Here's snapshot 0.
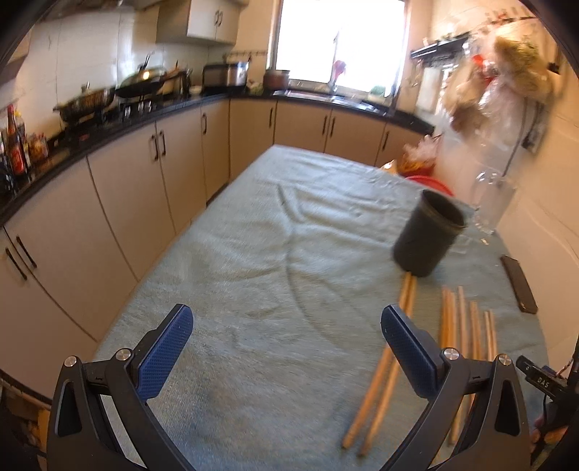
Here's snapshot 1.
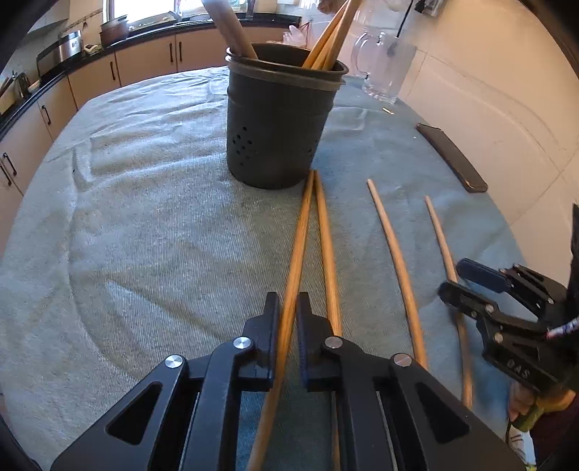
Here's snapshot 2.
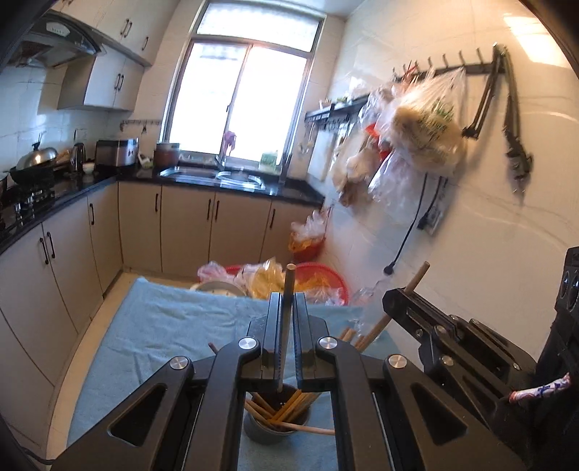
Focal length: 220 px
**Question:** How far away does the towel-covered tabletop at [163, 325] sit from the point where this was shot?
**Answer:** 40.0 centimetres.

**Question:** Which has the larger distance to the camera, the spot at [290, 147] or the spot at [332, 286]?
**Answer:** The spot at [290, 147].

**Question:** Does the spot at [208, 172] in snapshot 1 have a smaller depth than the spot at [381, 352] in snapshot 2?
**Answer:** Yes.

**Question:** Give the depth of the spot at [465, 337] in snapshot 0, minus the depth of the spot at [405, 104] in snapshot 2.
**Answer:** -23.6 centimetres.

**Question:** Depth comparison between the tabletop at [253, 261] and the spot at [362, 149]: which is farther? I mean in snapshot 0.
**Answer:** The spot at [362, 149].

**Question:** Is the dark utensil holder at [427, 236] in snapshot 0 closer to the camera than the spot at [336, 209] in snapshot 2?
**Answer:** Yes.

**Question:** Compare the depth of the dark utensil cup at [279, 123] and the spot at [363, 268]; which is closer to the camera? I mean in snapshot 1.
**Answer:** The dark utensil cup at [279, 123].

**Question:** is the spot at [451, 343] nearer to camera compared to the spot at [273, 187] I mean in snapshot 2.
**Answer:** Yes.

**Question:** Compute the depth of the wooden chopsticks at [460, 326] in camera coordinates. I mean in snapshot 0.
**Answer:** 21.6 centimetres.

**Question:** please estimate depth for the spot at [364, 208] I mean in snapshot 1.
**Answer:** 18.1 centimetres.

